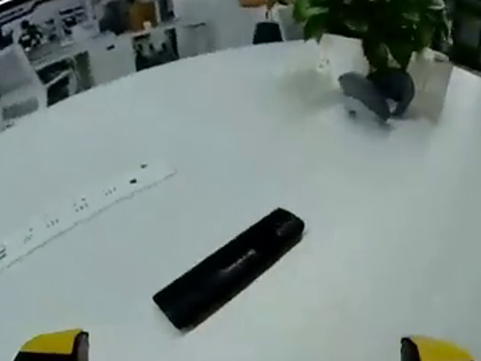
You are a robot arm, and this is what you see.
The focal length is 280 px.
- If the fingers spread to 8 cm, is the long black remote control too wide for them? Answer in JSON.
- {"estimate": false}
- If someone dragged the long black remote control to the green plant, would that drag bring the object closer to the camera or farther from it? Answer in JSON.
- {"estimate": "farther"}
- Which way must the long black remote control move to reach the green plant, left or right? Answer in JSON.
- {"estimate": "right"}
